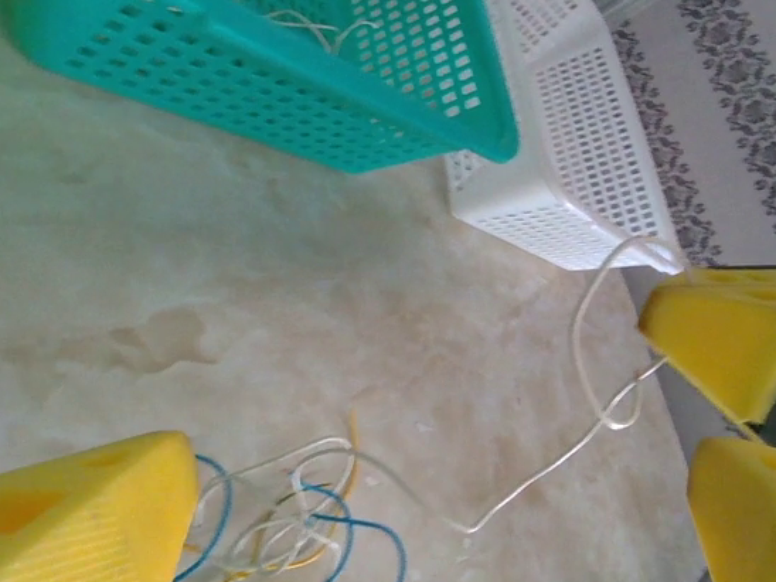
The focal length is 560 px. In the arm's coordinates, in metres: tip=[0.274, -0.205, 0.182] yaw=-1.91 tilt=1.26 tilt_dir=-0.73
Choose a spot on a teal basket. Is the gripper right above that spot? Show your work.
Teal basket: at (138, 21)
Spot straight below the gripper: (52, 549)
Gap right in the picture ≈ -0.059 m, after correcting for the viewing angle (in raw pixels, the point is right of the landing spot)
Gap up in the picture ≈ 0.155 m
Picture right, in the arm's axes = (cos(yaw), sin(yaw)) = (cos(-1.91), sin(-1.91)) = (-0.333, -0.943)
Picture up, in the arm's axes = (-sin(yaw), cos(yaw)) = (0.943, -0.333)
Move = gap right × picture right + gap up × picture up = -0.059 × (-0.333, -0.943) + 0.155 × (0.943, -0.333) = (0.166, 0.004) m
Goal = tip + move = (0.274, -0.205) + (0.166, 0.004) = (0.440, -0.201) m
Length of the move = √(0.166² + 0.004²) = 0.166 m
Lined up (within 0.02 m)? 0.166 ≥ 0.02, so no
